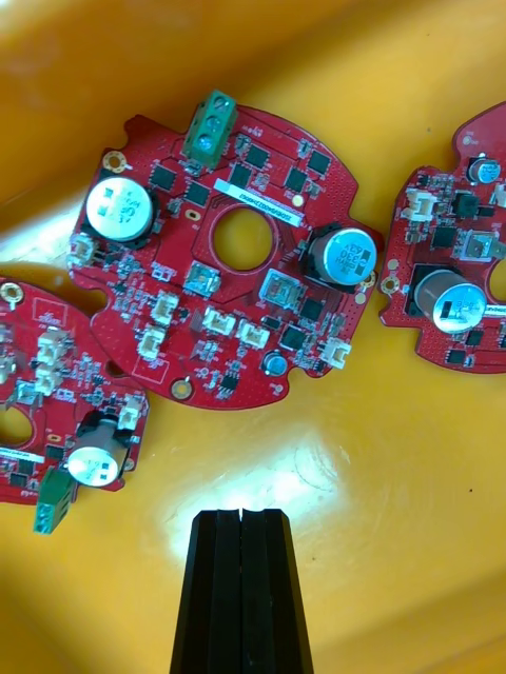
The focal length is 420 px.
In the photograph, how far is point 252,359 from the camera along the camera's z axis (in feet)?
0.434

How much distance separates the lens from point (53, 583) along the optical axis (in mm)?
168

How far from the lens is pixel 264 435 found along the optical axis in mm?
154

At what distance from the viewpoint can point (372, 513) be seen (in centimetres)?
16.8

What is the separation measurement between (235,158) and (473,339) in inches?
4.02

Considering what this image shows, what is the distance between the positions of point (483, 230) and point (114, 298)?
0.381ft

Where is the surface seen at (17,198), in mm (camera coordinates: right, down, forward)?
(-69, -39, 125)

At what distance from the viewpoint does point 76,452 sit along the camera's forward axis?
0.413ft

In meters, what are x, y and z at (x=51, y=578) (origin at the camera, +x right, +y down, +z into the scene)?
(-0.079, 0.103, 0.167)

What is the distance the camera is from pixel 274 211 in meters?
0.126

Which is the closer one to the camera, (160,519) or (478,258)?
(478,258)

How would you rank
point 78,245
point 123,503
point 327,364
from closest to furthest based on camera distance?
point 78,245 < point 327,364 < point 123,503

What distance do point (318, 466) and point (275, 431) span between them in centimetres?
2.4

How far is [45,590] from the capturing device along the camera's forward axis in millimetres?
169

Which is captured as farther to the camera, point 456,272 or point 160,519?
point 160,519

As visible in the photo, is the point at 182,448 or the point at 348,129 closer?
the point at 348,129

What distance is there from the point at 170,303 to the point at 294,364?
44mm

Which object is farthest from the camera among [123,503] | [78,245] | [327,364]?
[123,503]

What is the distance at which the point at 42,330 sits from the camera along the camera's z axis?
12.6cm

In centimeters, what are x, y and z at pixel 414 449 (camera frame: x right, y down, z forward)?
(6.7, 4.8, 16.1)

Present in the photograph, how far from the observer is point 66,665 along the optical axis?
0.582 ft

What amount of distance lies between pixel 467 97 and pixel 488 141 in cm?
1.6
